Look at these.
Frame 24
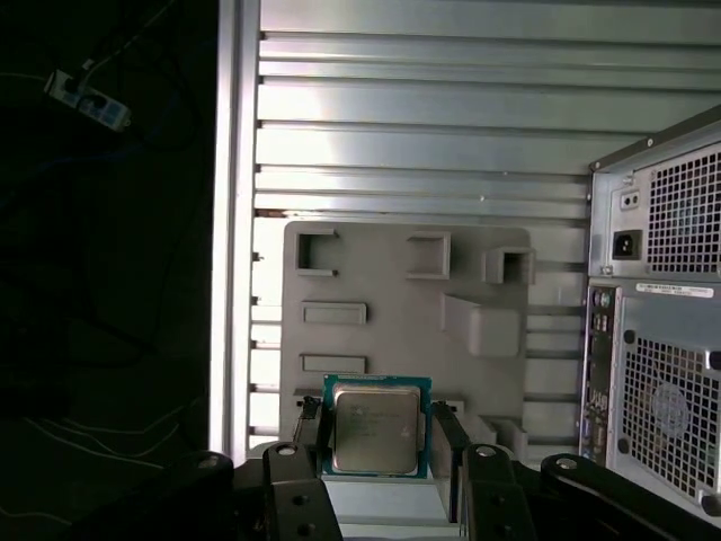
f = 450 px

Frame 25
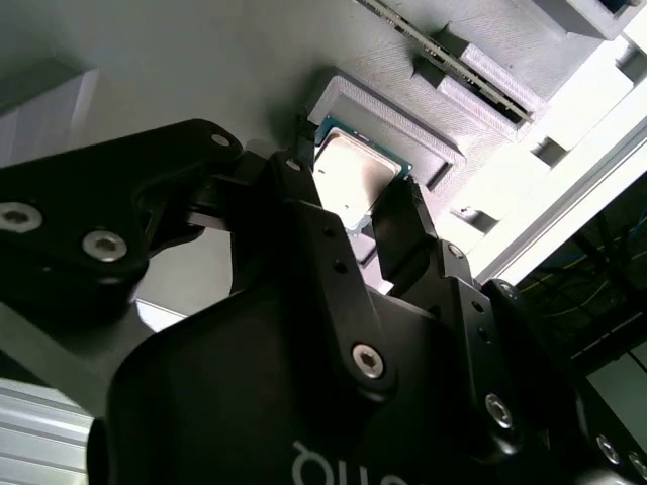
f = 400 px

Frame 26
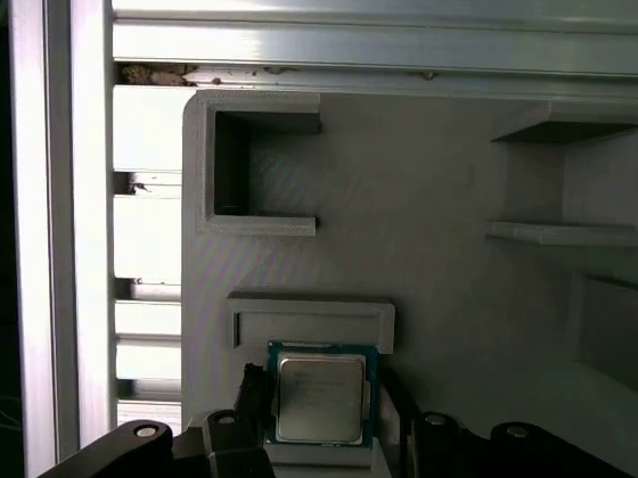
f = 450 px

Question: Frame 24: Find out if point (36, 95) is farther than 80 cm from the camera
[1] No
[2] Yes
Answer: [2] Yes

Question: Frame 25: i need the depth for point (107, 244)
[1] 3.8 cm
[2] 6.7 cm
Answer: [2] 6.7 cm

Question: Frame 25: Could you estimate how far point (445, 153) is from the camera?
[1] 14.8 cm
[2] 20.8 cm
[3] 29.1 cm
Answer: [1] 14.8 cm

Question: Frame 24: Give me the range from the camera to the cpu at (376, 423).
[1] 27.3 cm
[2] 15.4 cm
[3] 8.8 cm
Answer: [2] 15.4 cm

